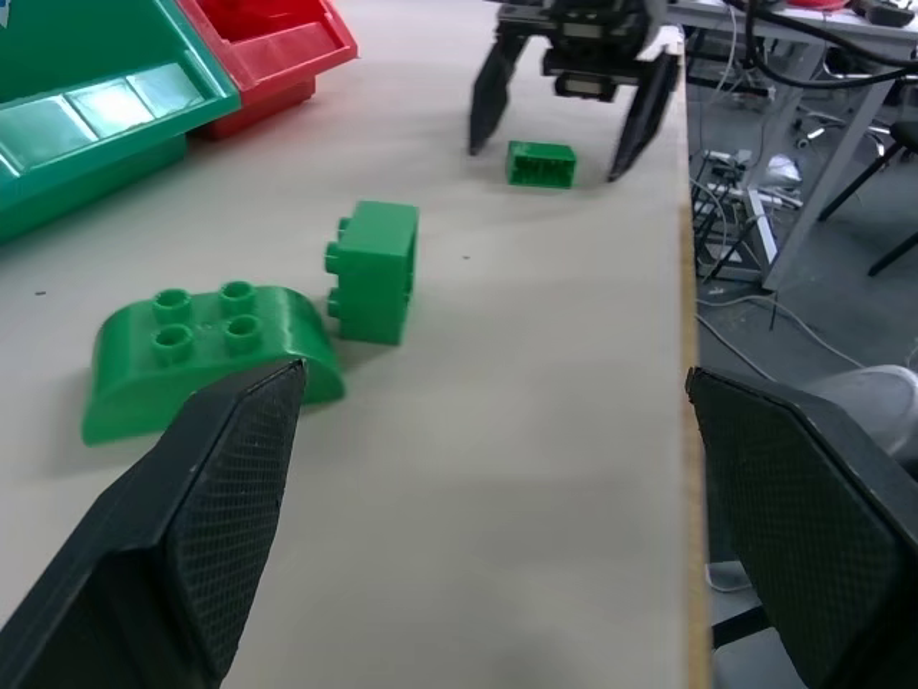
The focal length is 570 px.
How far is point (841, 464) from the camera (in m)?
0.06
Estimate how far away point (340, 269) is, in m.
0.16
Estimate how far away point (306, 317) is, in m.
0.16
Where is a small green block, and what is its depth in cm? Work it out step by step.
Pixel: (534, 164)
Endpoints: (506, 162), (575, 167)
Apparent size = √((575 − 506)² + (167 − 162)²) = 69 px
Real size ≈ 3.3 cm
Depth = focal length × real size / apparent size = 570 × 3.3 / 69 = 27.3 cm
